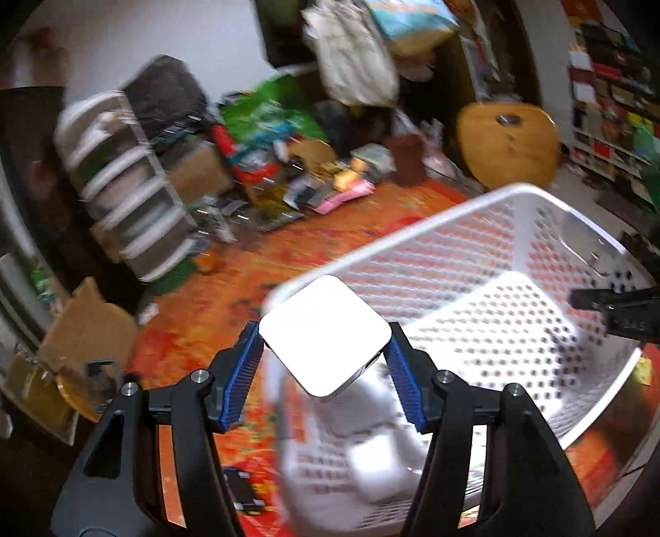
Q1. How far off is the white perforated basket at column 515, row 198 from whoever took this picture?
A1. About 215 mm.

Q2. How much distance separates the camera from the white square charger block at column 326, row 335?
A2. About 103 mm.

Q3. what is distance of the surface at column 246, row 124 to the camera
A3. About 971 mm.

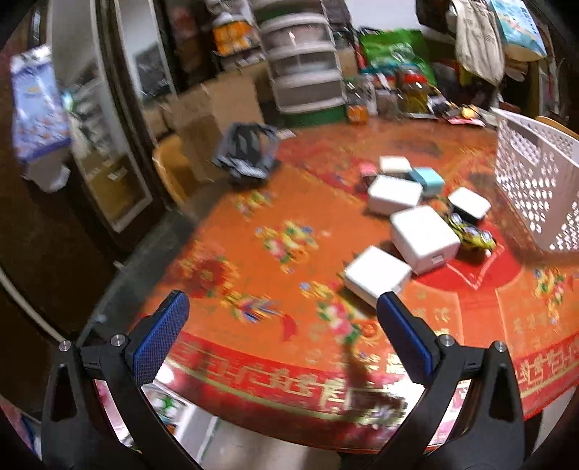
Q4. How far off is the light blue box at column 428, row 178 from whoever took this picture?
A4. About 244 mm.

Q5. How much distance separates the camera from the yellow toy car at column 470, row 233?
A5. About 159 mm.

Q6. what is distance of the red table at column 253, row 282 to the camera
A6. About 224 mm.

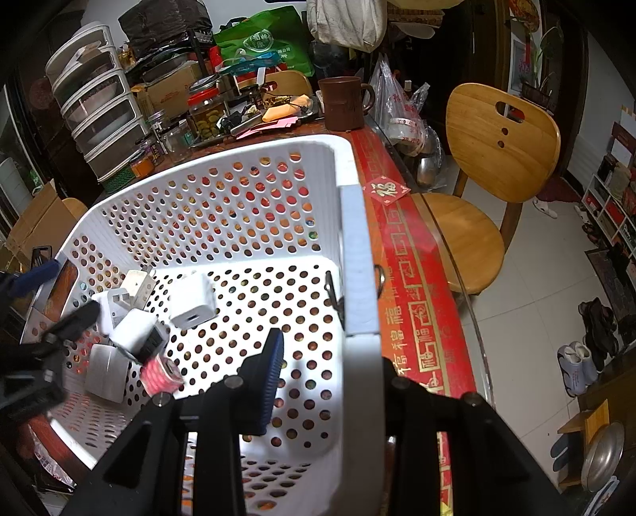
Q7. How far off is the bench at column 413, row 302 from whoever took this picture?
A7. About 203 mm.

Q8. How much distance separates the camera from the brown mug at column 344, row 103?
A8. About 407 mm.

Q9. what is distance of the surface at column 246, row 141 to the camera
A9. About 495 mm.

